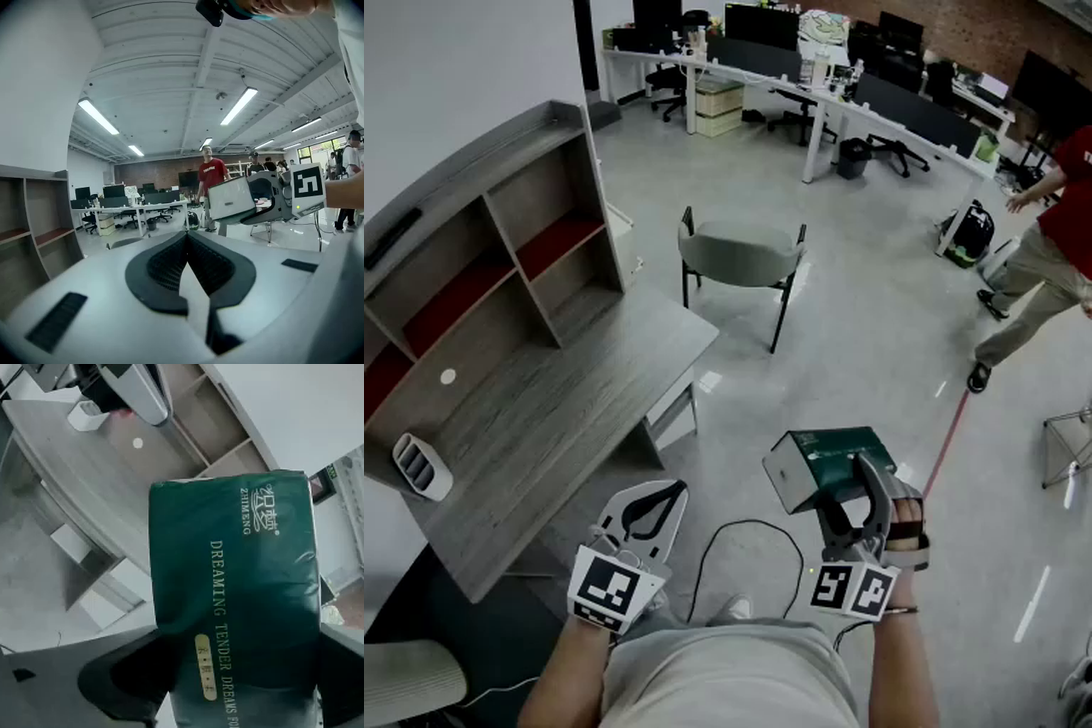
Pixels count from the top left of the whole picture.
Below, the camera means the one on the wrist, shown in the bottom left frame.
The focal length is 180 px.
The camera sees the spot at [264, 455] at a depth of 0.679 m.
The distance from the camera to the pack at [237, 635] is 0.082 m.
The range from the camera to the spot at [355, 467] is 1.845 m.
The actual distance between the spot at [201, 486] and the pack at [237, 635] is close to 0.076 m.
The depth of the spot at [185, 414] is 0.748 m.
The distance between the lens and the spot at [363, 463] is 1.604 m.
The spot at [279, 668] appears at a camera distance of 0.077 m.
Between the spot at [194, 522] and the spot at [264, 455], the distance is 0.784 m.
